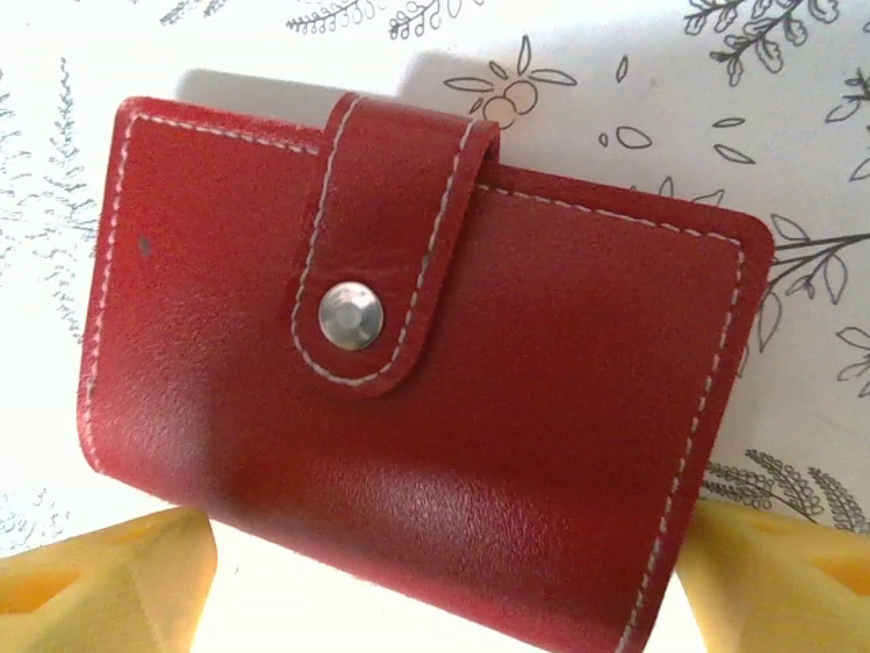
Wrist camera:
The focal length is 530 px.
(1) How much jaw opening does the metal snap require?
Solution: 1.0 centimeters
